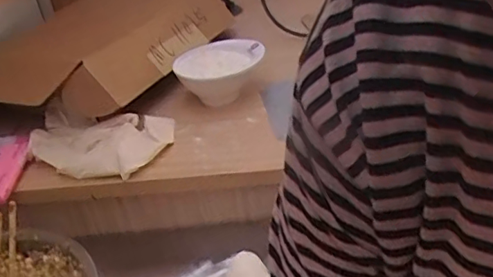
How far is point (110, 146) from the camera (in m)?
0.697
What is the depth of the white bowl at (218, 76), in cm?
83.1
